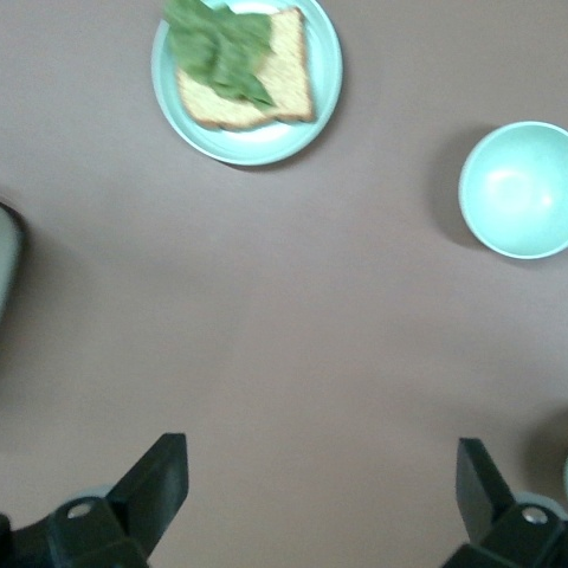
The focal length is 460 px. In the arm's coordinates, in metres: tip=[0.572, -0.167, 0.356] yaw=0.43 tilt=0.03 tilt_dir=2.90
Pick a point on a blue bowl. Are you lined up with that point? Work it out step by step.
Blue bowl: at (528, 188)
Spot straight below the gripper: (351, 321)
Error right in the picture ≈ 0.194 m
Error up in the picture ≈ 0.145 m
Picture right, in the arm's axes = (cos(yaw), sin(yaw)) = (cos(0.43), sin(0.43)) = (0.909, 0.417)
Picture up, in the arm's axes = (-sin(yaw), cos(yaw)) = (-0.417, 0.909)
Move = error right × picture right + error up × picture up = 0.194 × (0.909, 0.417) + 0.145 × (-0.417, 0.909) = (0.116, 0.213) m
New position = tip + move = (0.572, -0.167) + (0.116, 0.213) = (0.688, 0.046) m
Length of the move = √(0.116² + 0.213²) = 0.243 m
Lined up (within 0.02 m)? 0.243 ≥ 0.02, so no
